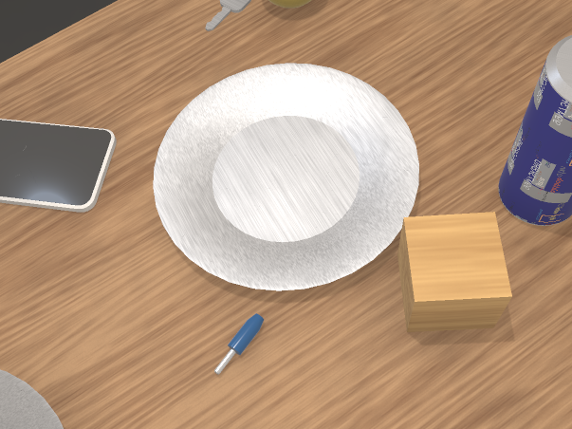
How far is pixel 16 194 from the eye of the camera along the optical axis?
0.495 metres

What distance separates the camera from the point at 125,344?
0.444m

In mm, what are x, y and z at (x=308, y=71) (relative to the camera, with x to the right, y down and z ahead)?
(17, -109, 520)

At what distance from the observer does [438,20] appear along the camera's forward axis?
21.83 inches

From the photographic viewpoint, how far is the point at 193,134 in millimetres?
504

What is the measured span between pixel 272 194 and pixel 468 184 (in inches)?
5.40

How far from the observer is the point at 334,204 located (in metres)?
0.477

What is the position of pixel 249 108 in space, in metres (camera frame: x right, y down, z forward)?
(-0.028, -0.080, 0.516)

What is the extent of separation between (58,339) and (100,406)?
5.6cm

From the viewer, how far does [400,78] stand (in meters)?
0.530

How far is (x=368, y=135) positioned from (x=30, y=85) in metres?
0.280

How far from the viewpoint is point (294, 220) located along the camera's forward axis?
1.552 feet

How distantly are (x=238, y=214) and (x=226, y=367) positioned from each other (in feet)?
0.352

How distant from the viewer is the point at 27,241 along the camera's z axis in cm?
48.5

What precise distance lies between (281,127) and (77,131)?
156mm

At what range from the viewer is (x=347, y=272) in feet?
1.438

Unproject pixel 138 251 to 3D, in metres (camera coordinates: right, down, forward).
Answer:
(-0.103, 0.026, 0.475)
